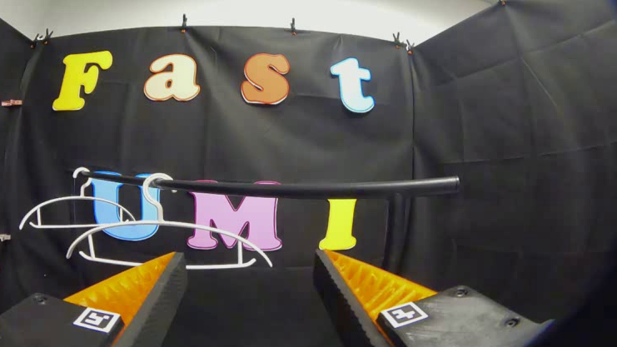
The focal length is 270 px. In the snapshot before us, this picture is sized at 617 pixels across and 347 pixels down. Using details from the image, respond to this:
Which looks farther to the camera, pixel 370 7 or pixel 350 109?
pixel 370 7

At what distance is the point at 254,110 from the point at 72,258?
1.05 meters

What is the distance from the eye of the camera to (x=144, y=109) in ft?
2.81

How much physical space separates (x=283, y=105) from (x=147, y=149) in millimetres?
567

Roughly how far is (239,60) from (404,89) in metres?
0.81

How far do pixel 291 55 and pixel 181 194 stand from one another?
800 mm

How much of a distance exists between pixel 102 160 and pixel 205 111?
471mm

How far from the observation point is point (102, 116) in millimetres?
793

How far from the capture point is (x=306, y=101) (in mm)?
1049

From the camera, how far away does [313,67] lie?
1.08 metres

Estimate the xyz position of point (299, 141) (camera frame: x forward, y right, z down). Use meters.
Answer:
(1.029, -0.034, -0.138)

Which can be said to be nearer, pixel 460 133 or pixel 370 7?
pixel 460 133

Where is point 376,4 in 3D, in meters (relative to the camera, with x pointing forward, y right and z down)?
(1.508, 0.578, -1.305)

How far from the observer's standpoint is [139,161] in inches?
33.06

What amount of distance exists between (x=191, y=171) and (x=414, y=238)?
1.01m

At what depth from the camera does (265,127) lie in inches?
39.17

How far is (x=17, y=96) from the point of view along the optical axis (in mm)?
595

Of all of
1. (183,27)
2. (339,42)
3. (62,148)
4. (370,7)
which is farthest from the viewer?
(370,7)

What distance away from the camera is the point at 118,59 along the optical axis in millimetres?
818

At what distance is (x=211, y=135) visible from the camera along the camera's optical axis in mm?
933

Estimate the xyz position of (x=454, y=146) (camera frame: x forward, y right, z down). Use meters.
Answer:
(1.017, 0.633, -0.096)

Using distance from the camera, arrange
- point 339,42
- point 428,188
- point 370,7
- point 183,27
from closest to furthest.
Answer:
point 428,188
point 183,27
point 339,42
point 370,7

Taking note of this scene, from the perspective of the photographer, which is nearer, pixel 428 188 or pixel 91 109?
pixel 428 188
